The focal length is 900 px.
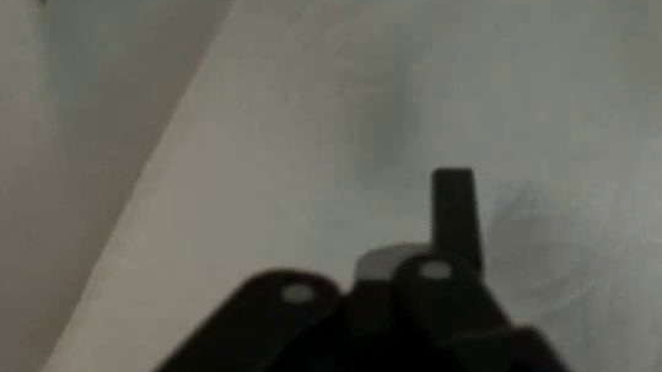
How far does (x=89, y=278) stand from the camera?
224 millimetres

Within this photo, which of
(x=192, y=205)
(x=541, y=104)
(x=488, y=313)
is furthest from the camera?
(x=192, y=205)

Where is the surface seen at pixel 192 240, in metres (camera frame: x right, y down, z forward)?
(-0.031, 0.012, 0.208)

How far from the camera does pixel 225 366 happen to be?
106 mm

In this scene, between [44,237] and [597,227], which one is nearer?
[597,227]

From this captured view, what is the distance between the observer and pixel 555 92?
17.8 centimetres

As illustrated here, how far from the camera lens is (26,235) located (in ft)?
0.73

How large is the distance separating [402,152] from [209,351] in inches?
3.57

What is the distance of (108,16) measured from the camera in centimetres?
18.6

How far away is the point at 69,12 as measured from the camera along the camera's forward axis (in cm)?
18.7

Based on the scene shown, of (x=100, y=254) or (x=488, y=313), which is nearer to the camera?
(x=488, y=313)

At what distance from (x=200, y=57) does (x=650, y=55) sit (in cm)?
9.1

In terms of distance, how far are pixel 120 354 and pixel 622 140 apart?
0.13m

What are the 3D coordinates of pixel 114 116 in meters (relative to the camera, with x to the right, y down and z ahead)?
(-0.046, -0.015, 0.199)

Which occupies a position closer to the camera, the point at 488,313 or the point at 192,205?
the point at 488,313

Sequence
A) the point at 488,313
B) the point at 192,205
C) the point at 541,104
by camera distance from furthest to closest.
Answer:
the point at 192,205 > the point at 541,104 > the point at 488,313

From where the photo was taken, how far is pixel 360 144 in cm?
19.1

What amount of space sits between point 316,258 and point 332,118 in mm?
36

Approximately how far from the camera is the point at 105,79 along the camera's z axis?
195mm

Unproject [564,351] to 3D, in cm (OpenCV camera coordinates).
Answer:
(5.7, 4.0, 21.8)

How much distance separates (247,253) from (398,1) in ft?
0.23

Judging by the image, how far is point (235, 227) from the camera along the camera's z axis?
20.5cm

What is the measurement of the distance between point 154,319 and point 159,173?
0.04 meters
